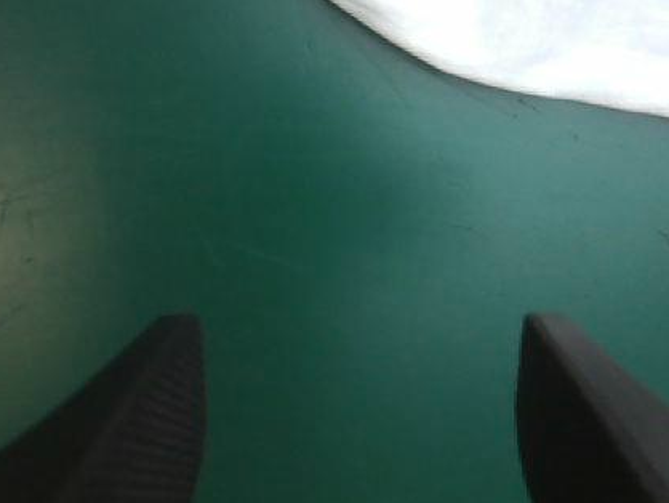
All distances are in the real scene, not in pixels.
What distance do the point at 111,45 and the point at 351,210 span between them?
0.087 meters

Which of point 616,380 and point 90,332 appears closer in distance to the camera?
point 616,380

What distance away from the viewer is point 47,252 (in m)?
0.246

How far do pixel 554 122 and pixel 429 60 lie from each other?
0.141 feet

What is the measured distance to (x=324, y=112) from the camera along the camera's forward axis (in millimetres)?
237

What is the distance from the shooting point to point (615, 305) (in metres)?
0.250

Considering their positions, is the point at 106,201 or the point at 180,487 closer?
the point at 180,487

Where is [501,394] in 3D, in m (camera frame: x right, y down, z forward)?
(0.053, 0.045, 0.256)

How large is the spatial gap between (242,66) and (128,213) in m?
0.057

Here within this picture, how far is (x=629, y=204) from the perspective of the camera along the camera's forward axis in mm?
243

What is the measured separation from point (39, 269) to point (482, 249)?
0.136 metres

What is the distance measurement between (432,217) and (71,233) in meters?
0.110

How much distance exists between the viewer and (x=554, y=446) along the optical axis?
105 millimetres

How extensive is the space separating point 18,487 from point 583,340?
0.070 m

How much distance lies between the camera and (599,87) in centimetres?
23.2

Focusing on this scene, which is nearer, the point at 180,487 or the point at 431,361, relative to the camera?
the point at 180,487

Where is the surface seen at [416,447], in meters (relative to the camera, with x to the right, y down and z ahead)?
(0.026, 0.062, 0.260)

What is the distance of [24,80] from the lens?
23.5 centimetres

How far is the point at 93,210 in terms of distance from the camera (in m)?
0.243

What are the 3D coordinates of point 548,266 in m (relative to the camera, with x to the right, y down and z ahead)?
(0.067, 0.005, 0.247)

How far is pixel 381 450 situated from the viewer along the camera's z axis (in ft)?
0.854
